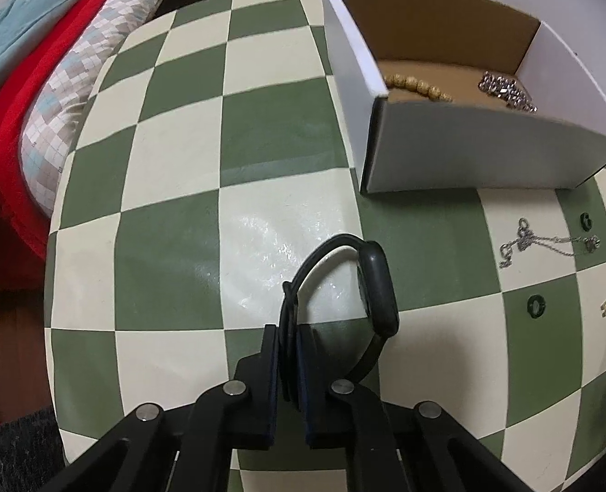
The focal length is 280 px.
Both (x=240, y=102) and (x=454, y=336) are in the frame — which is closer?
(x=454, y=336)

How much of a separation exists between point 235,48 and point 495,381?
0.985 ft

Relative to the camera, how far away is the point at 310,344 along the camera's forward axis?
104mm

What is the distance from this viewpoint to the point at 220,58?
0.630ft

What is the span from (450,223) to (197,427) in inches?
5.72

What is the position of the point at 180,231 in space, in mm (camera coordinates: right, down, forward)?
(-70, -9, 151)

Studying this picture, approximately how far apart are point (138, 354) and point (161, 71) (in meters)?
0.238

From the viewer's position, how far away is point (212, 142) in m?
0.166

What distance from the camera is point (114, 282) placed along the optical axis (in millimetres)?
147

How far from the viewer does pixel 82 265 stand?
153 millimetres

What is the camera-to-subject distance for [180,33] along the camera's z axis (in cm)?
21.8

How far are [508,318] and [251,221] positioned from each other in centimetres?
15.2

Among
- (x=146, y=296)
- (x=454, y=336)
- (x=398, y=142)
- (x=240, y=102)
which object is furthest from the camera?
(x=240, y=102)

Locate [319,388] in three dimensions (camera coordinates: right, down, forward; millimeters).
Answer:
(6, 45, 82)

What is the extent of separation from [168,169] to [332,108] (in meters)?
0.112

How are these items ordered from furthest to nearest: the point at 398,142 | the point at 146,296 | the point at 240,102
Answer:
1. the point at 240,102
2. the point at 146,296
3. the point at 398,142

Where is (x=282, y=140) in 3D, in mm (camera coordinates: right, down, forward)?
(-12, -64, 161)

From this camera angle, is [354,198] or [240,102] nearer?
[354,198]

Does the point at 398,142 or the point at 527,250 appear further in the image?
the point at 527,250

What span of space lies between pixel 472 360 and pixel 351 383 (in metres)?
0.082

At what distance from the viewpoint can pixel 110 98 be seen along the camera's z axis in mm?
200

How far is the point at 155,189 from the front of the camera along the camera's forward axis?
0.161 m

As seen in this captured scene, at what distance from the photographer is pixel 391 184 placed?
13.7 cm
